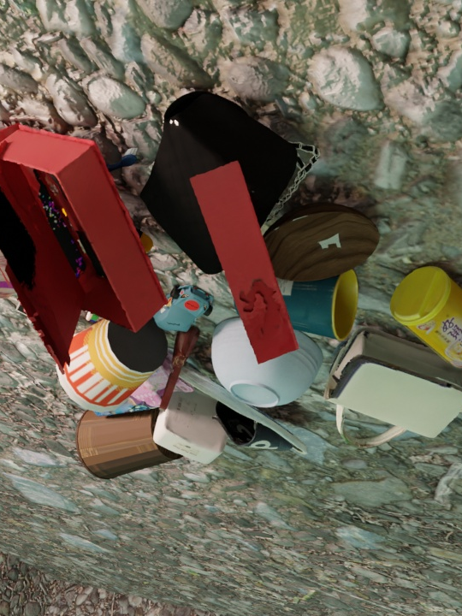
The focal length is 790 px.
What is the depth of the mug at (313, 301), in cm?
86.2
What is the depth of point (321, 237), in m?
0.75
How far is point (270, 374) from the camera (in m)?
0.99
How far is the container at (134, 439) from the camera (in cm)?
133.1
